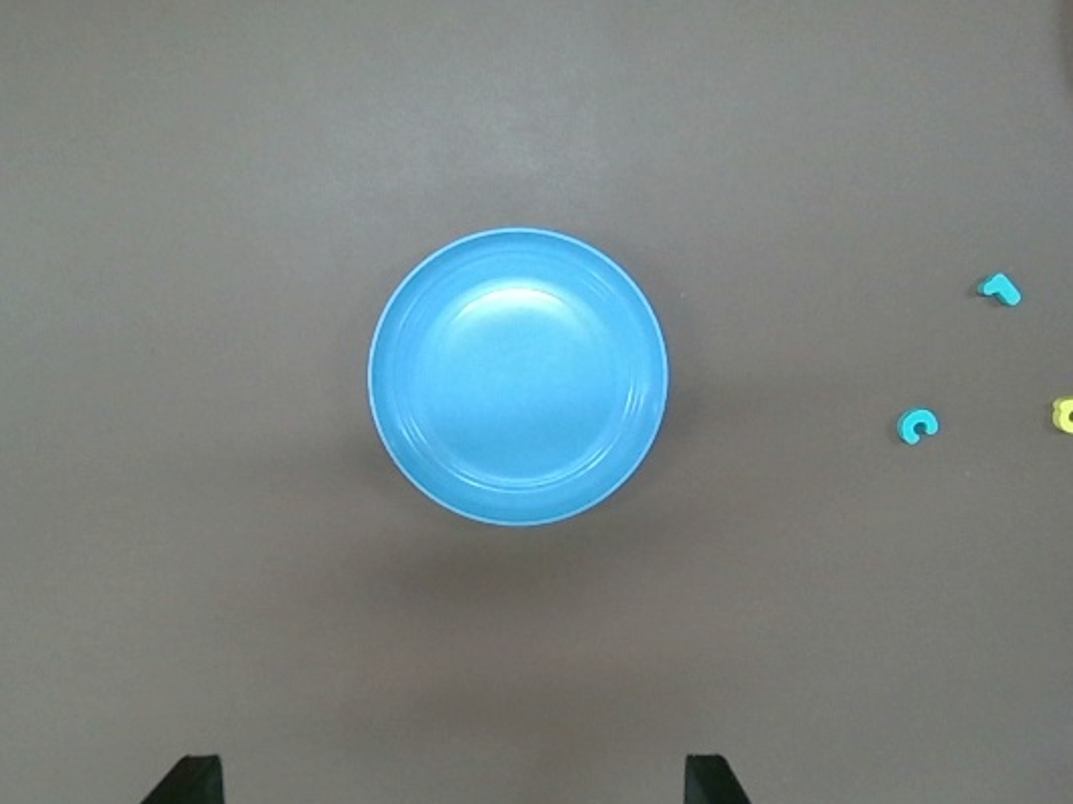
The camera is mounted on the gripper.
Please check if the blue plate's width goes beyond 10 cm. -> Yes
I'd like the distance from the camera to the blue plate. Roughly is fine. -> Roughly 53 cm
